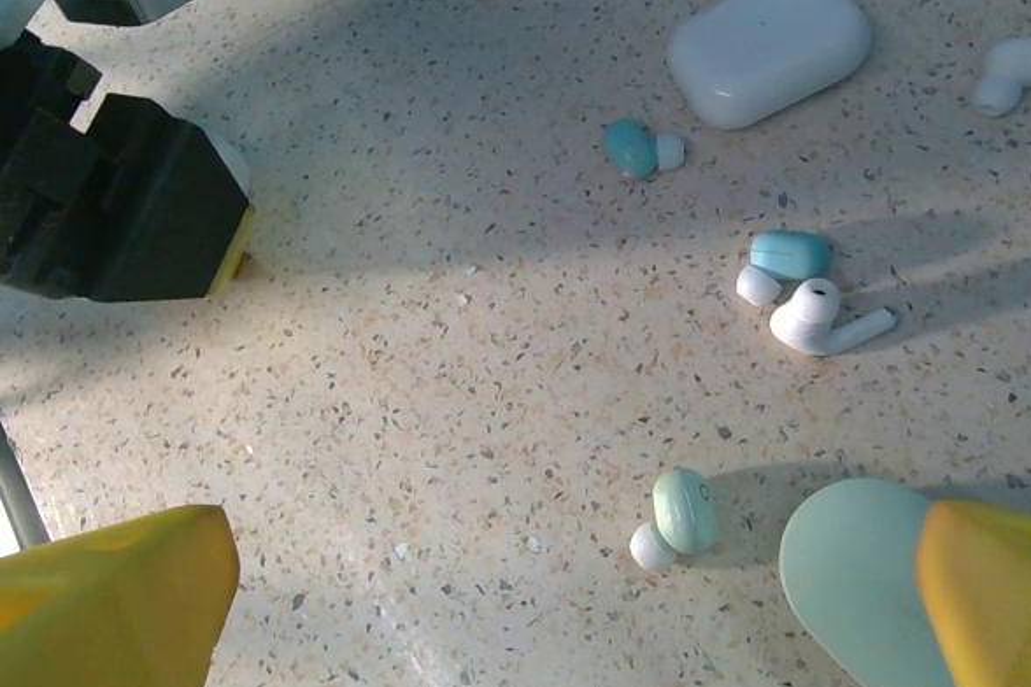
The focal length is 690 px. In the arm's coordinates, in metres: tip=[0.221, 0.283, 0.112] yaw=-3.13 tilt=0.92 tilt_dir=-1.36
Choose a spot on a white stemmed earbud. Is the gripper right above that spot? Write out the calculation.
White stemmed earbud: pixel (821, 319)
Where the gripper would land: (667, 570)
Gap right in the image ~ 0.047 m
Gap up in the image ~ 0.060 m
Image right, in the arm's axes = (cos(yaw), sin(yaw)) = (cos(-3.13), sin(-3.13)) = (-1.000, -0.012)
Image up, in the arm's axes = (-sin(yaw), cos(yaw)) = (0.012, -1.000)
Move = gap right * image right + gap up * image up = 0.047 * (-1.000, -0.012) + 0.060 * (0.012, -1.000) = (-0.046, -0.061) m
New position = tip + move = (0.221, 0.283) + (-0.046, -0.061) = (0.175, 0.222) m
Length of the move = sqrt((-0.046)**2 + (-0.061)**2) = 0.076 m
Lined up (within 0.02 m)? 0.076 >= 0.02, so no
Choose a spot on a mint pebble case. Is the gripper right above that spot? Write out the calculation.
Mint pebble case: pixel (851, 586)
Where the gripper would land: (667, 570)
Gap right in the image ~ 0.043 m
Gap up in the image ~ -0.004 m
Image right, in the arm's axes = (cos(yaw), sin(yaw)) = (cos(-3.13), sin(-3.13)) = (-1.000, -0.012)
Image up, in the arm's axes = (-sin(yaw), cos(yaw)) = (0.012, -1.000)
Move = gap right * image right + gap up * image up = 0.043 * (-1.000, -0.012) + (-0.004) * (0.012, -1.000) = (-0.043, 0.003) m
New position = tip + move = (0.221, 0.283) + (-0.043, 0.003) = (0.178, 0.286) m
Length of the move = sqrt((-0.043)**2 + 0.003**2) = 0.043 m
Lined up (within 0.02 m)? 0.043 >= 0.02, so no
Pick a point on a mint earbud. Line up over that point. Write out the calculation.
Mint earbud: pixel (679, 510)
Where the gripper would land: (667, 570)
Gap right in the image ~ 0.006 m
Gap up in the image ~ 0.014 m
Image right, in the arm's axes = (cos(yaw), sin(yaw)) = (cos(-3.13), sin(-3.13)) = (-1.000, -0.012)
Image up, in the arm's axes = (-sin(yaw), cos(yaw)) = (0.012, -1.000)
Move = gap right * image right + gap up * image up = 0.006 * (-1.000, -0.012) + 0.014 * (0.012, -1.000) = (-0.006, -0.014) m
New position = tip + move = (0.221, 0.283) + (-0.006, -0.014) = (0.215, 0.269) m
Length of the move = sqrt((-0.006)**2 + (-0.014)**2) = 0.015 m
Lined up before the move (within 0.02 m)? 0.015 < 0.02, so yes
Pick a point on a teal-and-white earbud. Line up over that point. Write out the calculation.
Teal-and-white earbud: pixel (784, 260)
Where the gripper would land: (667, 570)
Gap right in the image ~ 0.040 m
Gap up in the image ~ 0.080 m
Image right, in the arm's axes = (cos(yaw), sin(yaw)) = (cos(-3.13), sin(-3.13)) = (-1.000, -0.012)
Image up, in the arm's axes = (-sin(yaw), cos(yaw)) = (0.012, -1.000)
Move = gap right * image right + gap up * image up = 0.040 * (-1.000, -0.012) + 0.080 * (0.012, -1.000) = (-0.039, -0.080) m
New position = tip + move = (0.221, 0.283) + (-0.039, -0.080) = (0.182, 0.203) m
Length of the move = sqrt((-0.039)**2 + (-0.080)**2) = 0.089 m
Lined up before the move (within 0.02 m)? 0.089 >= 0.02, so no
